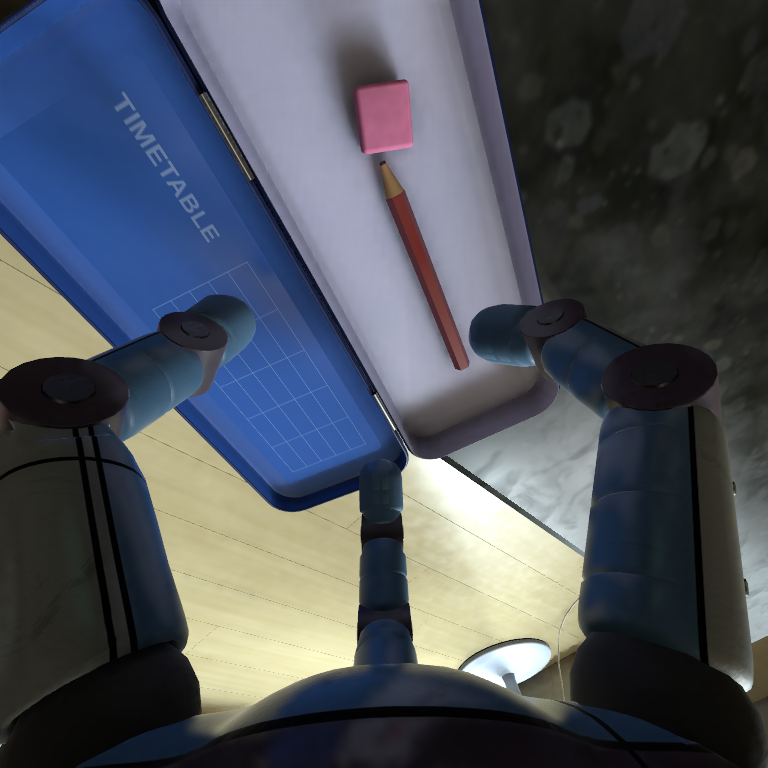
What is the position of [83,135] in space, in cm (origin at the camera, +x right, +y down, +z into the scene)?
(-9.7, -8.0, 12.0)

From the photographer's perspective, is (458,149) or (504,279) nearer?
(458,149)

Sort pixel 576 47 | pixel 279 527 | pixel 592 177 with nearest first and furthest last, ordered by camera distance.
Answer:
pixel 576 47
pixel 592 177
pixel 279 527

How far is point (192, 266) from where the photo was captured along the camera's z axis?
0.145m

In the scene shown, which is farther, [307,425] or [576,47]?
[307,425]

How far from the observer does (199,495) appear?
2.546 ft

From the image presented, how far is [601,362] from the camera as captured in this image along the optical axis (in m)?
0.078

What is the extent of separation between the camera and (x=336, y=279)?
0.161 metres

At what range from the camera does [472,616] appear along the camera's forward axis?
48.48 inches

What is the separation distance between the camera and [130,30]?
108 mm

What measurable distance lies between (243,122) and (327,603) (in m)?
1.177

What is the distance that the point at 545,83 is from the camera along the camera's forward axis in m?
0.137

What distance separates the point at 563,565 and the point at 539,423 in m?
1.166

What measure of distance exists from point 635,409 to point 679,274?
171mm

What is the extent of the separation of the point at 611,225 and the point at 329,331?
0.447ft

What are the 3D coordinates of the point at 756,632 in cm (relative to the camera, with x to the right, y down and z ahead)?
(48.0, 32.0, 48.0)

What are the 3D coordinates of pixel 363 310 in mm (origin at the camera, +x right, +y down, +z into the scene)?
(-9, -34, 170)

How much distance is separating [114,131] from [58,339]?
61.0 centimetres

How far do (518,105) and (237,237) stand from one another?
0.116 m

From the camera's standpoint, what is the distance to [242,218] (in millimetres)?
137

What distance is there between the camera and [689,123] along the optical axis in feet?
0.498

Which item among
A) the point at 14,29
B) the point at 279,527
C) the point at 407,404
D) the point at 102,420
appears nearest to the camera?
the point at 102,420

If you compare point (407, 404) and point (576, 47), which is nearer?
point (576, 47)
